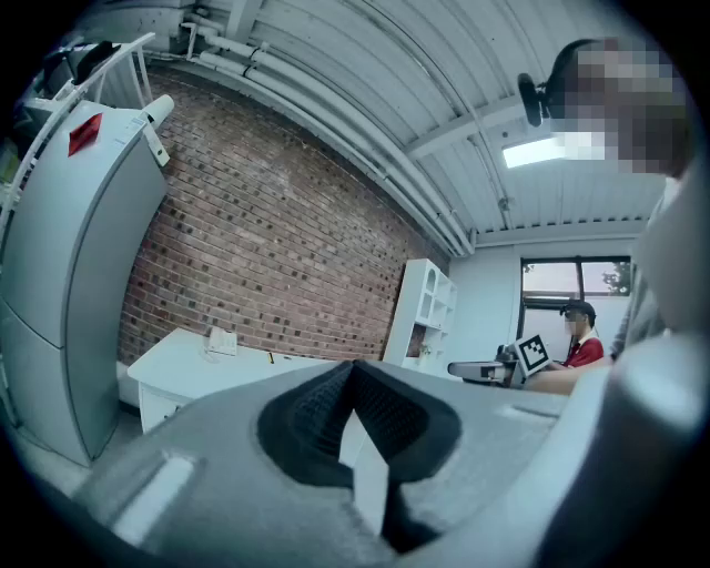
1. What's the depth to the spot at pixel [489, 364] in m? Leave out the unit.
0.24
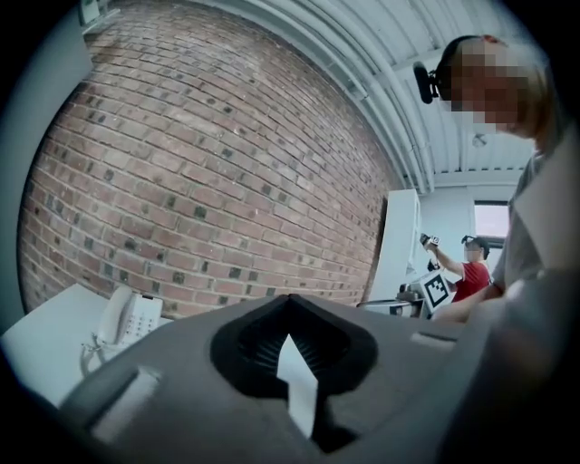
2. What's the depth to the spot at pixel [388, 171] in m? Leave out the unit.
1.33
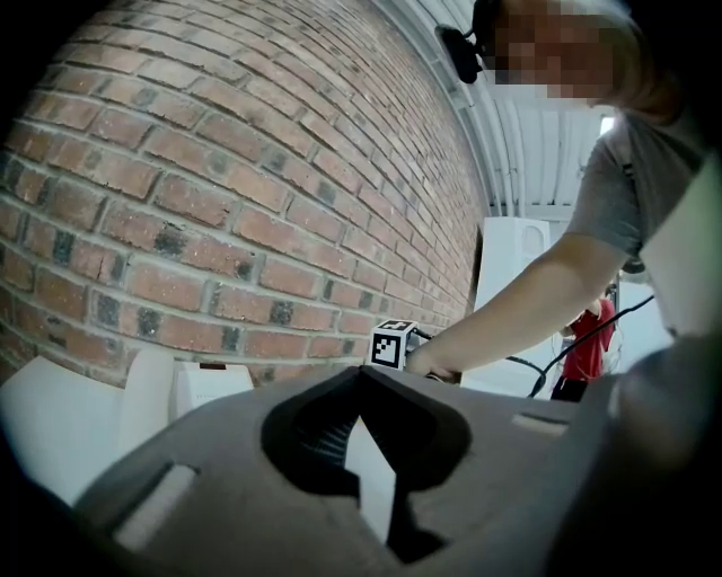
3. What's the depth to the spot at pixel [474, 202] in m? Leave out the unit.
1.16
